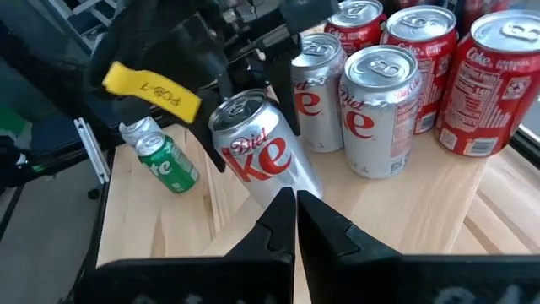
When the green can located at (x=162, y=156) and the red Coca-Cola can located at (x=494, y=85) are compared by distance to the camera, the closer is the red Coca-Cola can.
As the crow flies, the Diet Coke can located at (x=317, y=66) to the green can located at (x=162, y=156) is 32 cm.
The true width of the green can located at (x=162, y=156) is 6 cm.
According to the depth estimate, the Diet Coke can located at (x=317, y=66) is 24 cm from the camera.
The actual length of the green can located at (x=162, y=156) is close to 13 cm.
